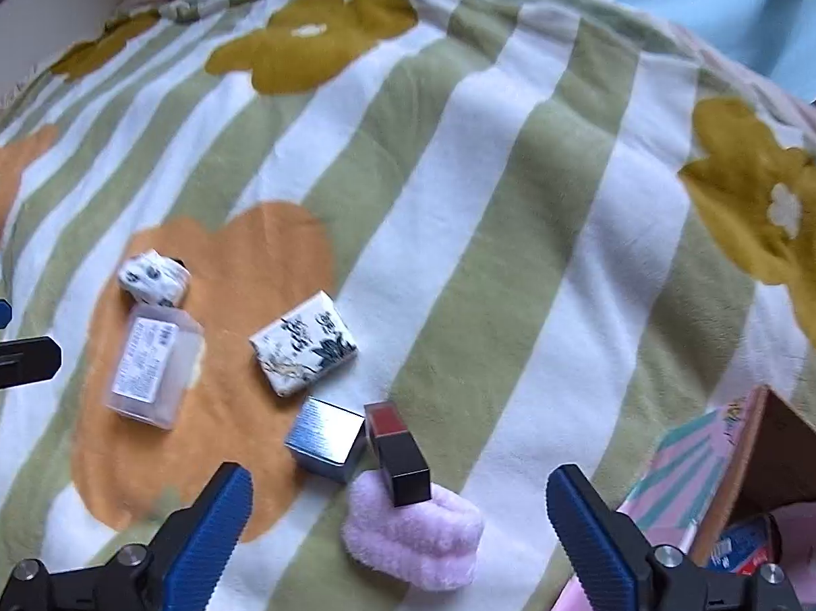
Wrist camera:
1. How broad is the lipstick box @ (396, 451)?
Just about 23 millimetres.
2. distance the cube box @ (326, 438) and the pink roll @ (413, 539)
Roughly 77 millimetres in a straight line.
